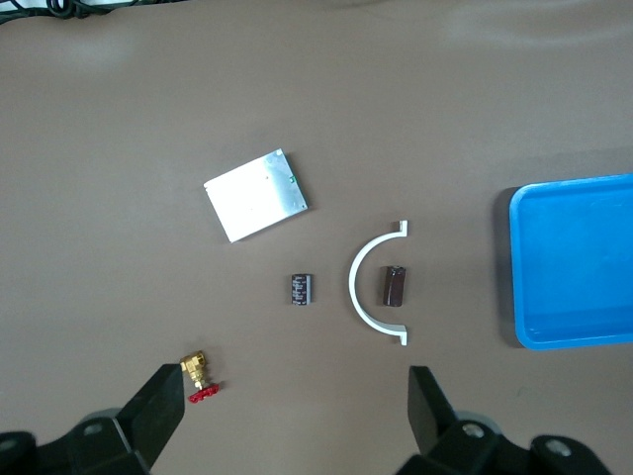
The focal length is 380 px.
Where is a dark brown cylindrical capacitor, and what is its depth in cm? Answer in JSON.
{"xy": [394, 277], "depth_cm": 60.0}
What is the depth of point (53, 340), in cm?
64.4
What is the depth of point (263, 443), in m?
0.657
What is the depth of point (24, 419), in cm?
65.8
